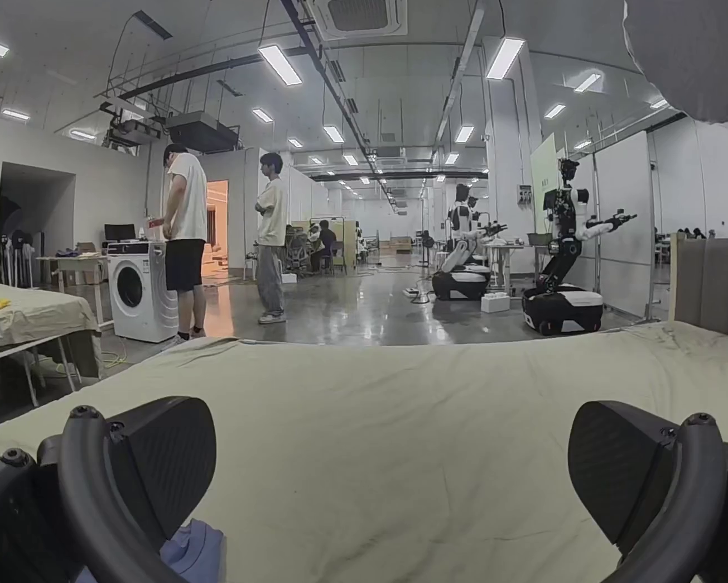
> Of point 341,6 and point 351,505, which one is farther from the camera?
Point 341,6, by depth.
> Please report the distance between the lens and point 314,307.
Roughly 4.02 m from the viewpoint.
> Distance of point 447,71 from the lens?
It's about 6.23 m away.
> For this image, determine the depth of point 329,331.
2.94 m from the camera.
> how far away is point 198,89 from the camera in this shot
Its depth is about 6.25 m.
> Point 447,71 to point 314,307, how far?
Best guess: 6.46 m.
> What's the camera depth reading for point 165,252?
2.36 m, roughly.
